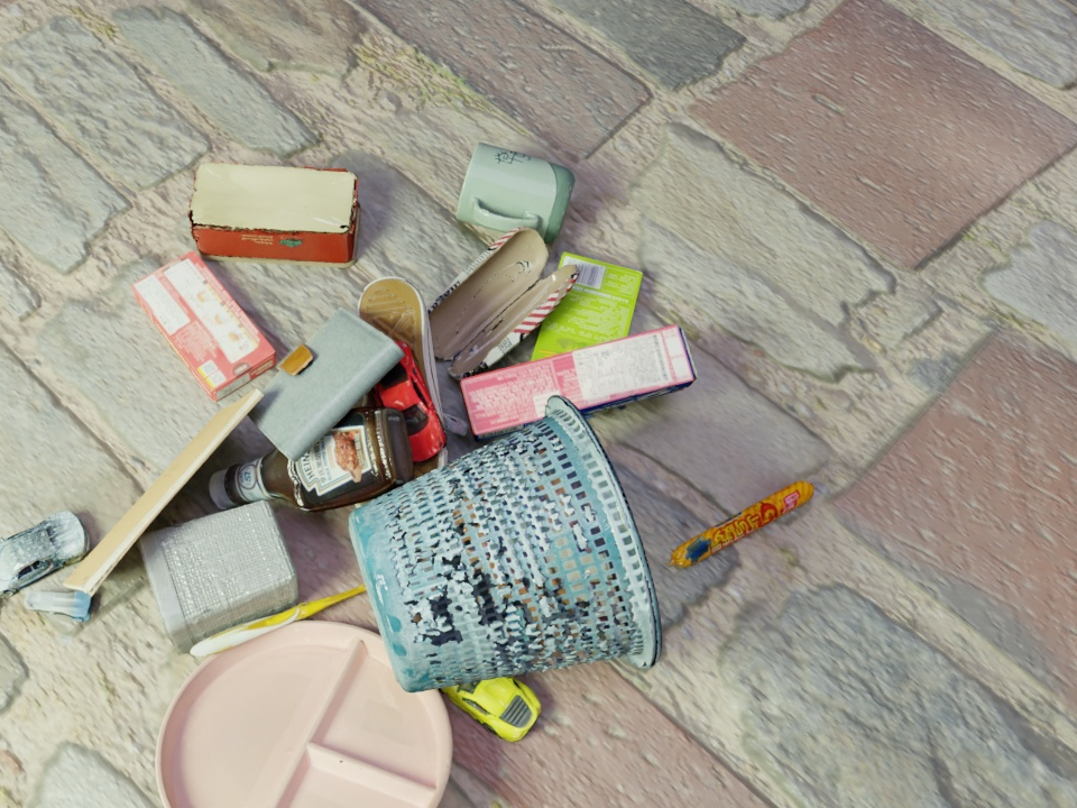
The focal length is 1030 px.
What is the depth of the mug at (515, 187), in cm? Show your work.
Endpoints: (461, 184), (565, 213)
Physical span ≈ 10.9 cm
Apparent span = √((565 - 461)² + (213 - 184)²) = 108 px
Distance from the camera = focal length · physical span / apparent span = 1030 · 10.9 / 108 = 104.0 cm
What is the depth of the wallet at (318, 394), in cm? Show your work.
Endpoints: (375, 328), (266, 437)
Physical span ≈ 13.2 cm
Apparent span = √((375 - 266)² + (437 - 328)²) = 154 px
Distance from the camera = focal length · physical span / apparent span = 1030 · 13.2 / 154 = 88.3 cm
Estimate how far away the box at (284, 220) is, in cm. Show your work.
Endpoints: (189, 209), (358, 217)
Physical span ≈ 17.4 cm
Apparent span = √((358 - 189)² + (217 - 209)²) = 169 px
Distance from the camera = focal length · physical span / apparent span = 1030 · 17.4 / 169 = 106.0 cm
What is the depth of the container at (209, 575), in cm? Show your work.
Endpoints: (153, 596), (286, 548)
Physical span ≈ 12.0 cm
Apparent span = √((286 - 153)² + (596 - 548)²) = 141 px
Distance from the camera = focal length · physical span / apparent span = 1030 · 12.0 / 141 = 87.7 cm
